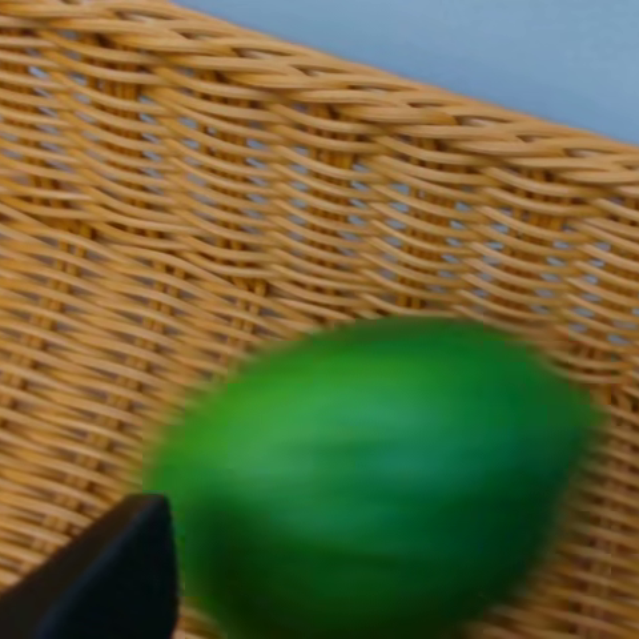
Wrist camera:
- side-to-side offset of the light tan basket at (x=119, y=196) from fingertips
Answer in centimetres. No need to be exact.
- left 8 cm
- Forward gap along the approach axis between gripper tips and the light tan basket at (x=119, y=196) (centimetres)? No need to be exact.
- 14 cm
